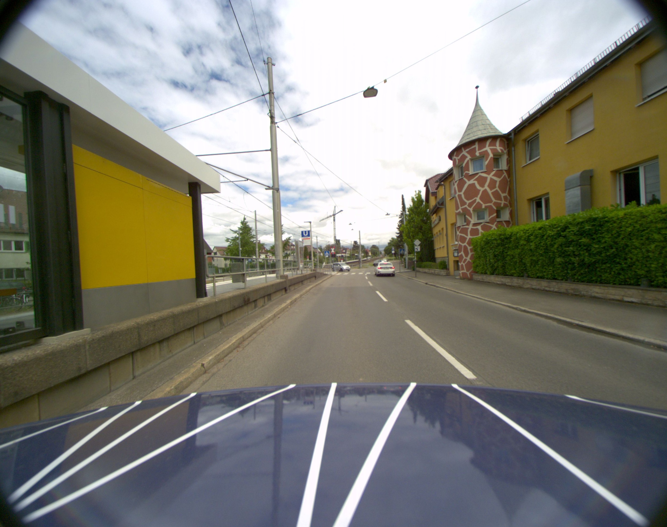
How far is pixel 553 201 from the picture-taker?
36.3 ft

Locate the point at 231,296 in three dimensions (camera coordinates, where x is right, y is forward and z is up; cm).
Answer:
(-273, 620, -81)

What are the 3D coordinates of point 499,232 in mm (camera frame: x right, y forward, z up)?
(8066, 11478, 1638)

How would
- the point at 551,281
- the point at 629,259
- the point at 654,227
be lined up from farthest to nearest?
the point at 551,281 → the point at 629,259 → the point at 654,227

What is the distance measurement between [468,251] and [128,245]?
15.5 m

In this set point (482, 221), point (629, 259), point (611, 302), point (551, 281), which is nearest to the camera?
point (629, 259)

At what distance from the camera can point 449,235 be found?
18.3m

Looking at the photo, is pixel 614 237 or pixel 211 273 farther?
pixel 614 237

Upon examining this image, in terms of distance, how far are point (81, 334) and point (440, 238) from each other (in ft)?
78.6

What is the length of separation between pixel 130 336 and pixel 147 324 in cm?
55

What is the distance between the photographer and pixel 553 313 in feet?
21.8

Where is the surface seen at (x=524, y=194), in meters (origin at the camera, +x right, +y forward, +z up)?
(10.32, 12.76, 3.89)

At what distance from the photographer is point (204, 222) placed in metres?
4.88

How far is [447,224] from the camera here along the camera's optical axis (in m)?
18.5

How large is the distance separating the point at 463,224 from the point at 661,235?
956cm

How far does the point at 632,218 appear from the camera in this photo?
6140 mm

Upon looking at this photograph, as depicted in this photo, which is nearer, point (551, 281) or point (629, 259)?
point (629, 259)

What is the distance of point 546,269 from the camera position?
28.9 ft

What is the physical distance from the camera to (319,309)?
27.5 feet

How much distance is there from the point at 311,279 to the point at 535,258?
12624mm

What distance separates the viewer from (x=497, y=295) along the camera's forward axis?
32.1 feet

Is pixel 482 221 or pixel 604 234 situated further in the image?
pixel 482 221

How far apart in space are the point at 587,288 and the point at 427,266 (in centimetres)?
1753
